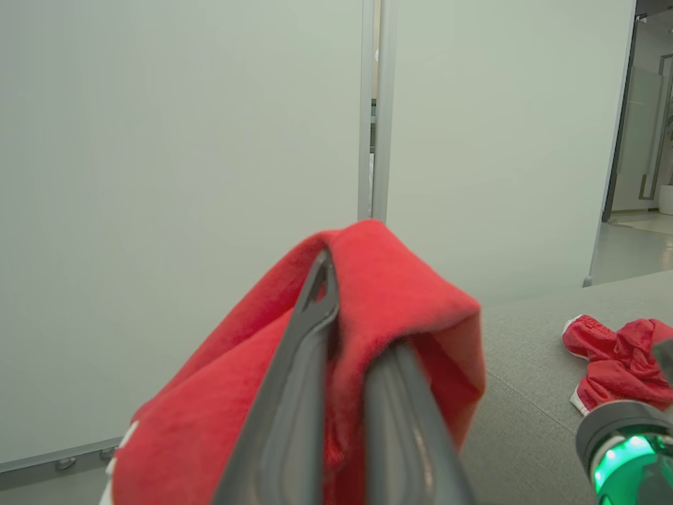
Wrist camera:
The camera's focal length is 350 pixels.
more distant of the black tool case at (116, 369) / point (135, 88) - Black tool case not found.
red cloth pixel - (402, 294)
